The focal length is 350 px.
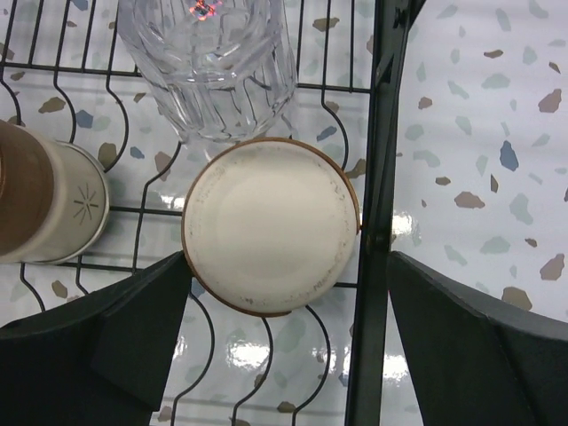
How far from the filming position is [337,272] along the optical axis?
127mm

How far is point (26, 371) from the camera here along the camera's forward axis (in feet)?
0.191

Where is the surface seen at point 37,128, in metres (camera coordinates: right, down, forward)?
(-0.182, -0.065, 0.248)

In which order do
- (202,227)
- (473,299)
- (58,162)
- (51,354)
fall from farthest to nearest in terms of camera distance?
(58,162), (202,227), (473,299), (51,354)

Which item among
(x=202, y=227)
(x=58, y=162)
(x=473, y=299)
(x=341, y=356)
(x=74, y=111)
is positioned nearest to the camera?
(x=473, y=299)

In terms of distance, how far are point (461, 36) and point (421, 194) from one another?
4.89 inches

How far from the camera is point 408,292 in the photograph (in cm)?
12.1

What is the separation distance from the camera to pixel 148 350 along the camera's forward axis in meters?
0.106

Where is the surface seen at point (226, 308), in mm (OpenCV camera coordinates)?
(-43, 60, 233)

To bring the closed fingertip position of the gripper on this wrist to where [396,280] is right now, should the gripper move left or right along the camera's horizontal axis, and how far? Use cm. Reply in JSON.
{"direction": "right", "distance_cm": 4.2}

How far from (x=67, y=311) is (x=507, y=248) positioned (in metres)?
0.254

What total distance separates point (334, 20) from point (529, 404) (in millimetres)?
265

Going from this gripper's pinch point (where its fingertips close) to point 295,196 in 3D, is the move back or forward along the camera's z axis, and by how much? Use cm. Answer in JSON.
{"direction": "back", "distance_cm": 2.1}

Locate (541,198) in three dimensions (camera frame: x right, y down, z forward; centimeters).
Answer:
(17.6, -1.4, 24.2)

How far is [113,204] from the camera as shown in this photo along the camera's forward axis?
0.791ft

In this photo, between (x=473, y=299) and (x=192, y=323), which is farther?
(x=192, y=323)

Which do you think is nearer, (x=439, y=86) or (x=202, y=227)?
(x=202, y=227)

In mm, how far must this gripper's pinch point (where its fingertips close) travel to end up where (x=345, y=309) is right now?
101

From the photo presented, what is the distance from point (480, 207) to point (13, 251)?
27.4cm

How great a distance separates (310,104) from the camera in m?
0.249

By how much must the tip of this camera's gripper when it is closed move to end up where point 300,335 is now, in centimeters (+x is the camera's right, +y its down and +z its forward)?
(0.8, 5.9, 8.1)

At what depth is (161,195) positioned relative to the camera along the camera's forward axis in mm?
242

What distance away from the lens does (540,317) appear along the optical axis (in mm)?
79

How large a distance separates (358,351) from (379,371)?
40mm

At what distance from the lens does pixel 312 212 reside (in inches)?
5.05

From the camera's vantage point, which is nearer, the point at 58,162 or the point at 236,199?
the point at 236,199

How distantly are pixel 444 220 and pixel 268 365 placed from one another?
0.504 feet
